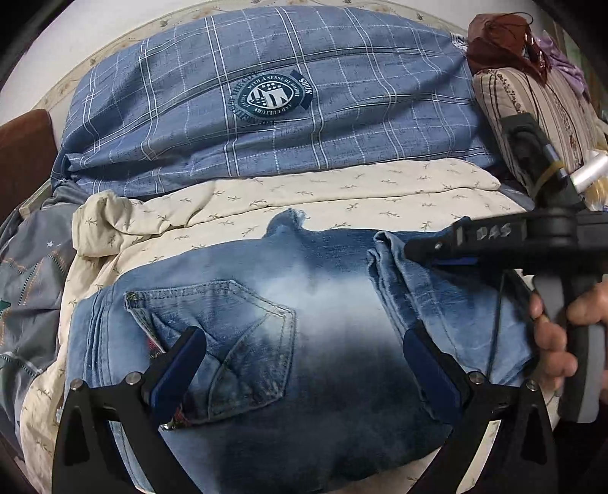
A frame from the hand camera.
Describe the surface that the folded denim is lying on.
The denim is lying on a cream cloth with a small dark print.
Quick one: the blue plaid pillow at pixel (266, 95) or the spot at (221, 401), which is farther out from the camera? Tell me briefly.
The blue plaid pillow at pixel (266, 95) is farther.
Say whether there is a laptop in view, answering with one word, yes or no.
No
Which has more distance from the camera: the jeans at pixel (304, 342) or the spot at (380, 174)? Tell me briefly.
The spot at (380, 174), I'd say.
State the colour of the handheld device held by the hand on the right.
The handheld device is black and grey.
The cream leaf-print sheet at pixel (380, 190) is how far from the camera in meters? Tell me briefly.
Maybe 0.336 metres.
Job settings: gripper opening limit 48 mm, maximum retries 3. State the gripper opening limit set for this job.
The gripper opening limit is 48 mm.
